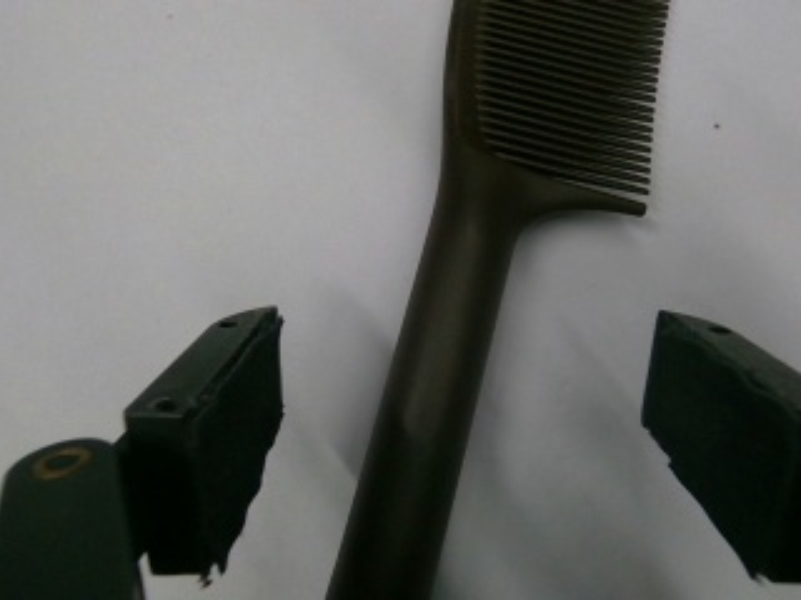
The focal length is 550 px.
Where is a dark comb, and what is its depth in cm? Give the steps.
Location: (566, 51)
Opposite edges: (477, 78), (653, 98)
Apparent size = sqrt((653 - 477)^2 + (98 - 78)^2) = 177 px
True size: about 4.3 cm
Distance from the camera = focal length * true size / apparent size = 550 * 4.3 / 177 = 13.4 cm
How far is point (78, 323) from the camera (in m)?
0.132
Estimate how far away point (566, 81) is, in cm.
12.8
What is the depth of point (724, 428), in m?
0.074
